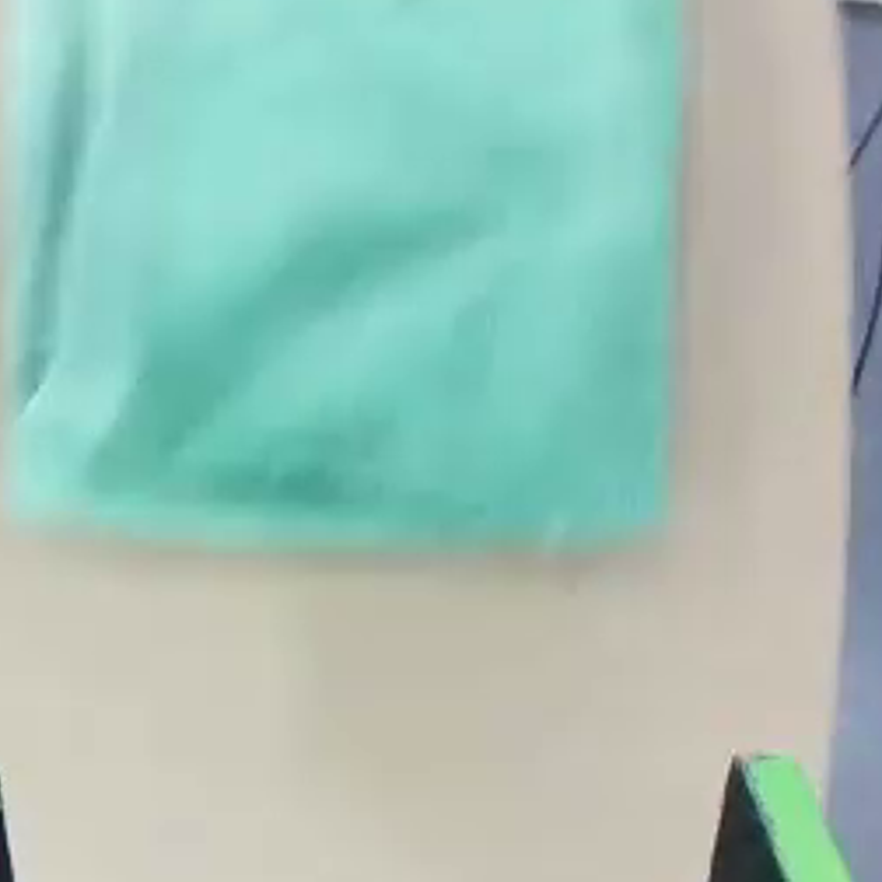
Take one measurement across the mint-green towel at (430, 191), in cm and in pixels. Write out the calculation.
Real span ~ 17.0 cm
Endpoints: (16, 177), (677, 200)
Apparent span = sqrt((677 - 16)**2 + (200 - 177)**2) = 661 px
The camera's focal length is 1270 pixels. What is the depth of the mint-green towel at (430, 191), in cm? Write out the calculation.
Distance = focal length * real span / apparent span = 1270 * 17.0 / 661 = 32.7 cm
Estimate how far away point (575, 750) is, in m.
0.342
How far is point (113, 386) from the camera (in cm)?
28.5
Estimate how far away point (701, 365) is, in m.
0.336
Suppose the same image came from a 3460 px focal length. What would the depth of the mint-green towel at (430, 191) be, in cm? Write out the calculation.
Distance = focal length * real span / apparent span = 3460 * 17.0 / 661 = 89.0 cm
